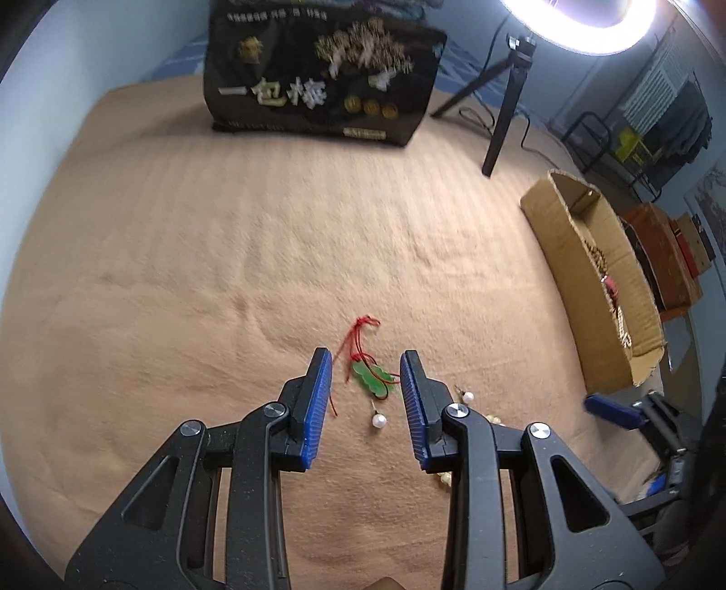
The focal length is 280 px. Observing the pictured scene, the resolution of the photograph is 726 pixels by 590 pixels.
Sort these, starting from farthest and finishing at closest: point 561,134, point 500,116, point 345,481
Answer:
point 561,134 > point 500,116 > point 345,481

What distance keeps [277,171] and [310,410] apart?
0.224 metres

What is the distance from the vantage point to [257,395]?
15.7cm

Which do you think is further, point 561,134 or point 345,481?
point 561,134

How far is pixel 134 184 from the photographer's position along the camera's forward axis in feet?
0.635

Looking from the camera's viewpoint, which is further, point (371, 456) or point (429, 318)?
point (429, 318)

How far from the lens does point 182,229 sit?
0.190 meters

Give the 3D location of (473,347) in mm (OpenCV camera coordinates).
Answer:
(86, 48, 206)

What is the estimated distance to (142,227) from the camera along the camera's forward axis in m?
0.180

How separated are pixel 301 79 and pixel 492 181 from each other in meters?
0.259

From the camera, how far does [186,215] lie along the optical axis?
196 mm

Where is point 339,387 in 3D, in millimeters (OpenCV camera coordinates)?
(-16, 65, 172)

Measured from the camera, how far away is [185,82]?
28.2 centimetres

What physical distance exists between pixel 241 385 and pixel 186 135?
276 millimetres

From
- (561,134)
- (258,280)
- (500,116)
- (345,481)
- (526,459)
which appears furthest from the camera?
(561,134)

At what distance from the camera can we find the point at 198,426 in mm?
67

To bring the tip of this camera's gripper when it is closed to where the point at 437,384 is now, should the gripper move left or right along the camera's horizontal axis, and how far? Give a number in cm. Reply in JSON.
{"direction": "right", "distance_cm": 2.6}

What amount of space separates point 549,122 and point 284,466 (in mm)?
2450

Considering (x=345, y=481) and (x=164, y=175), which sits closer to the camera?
(x=345, y=481)

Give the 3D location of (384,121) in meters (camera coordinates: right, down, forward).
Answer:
(0.022, -0.177, 0.262)

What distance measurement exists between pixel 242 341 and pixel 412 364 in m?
0.117

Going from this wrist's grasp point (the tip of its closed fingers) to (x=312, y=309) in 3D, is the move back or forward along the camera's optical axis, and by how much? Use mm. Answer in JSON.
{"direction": "forward", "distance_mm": 60}

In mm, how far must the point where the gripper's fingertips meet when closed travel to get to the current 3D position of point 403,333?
74

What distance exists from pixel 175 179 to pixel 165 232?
64 mm

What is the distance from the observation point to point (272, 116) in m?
0.243

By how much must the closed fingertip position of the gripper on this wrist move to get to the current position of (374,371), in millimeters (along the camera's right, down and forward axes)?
(7, 21, 50)

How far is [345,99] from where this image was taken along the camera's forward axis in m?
0.240
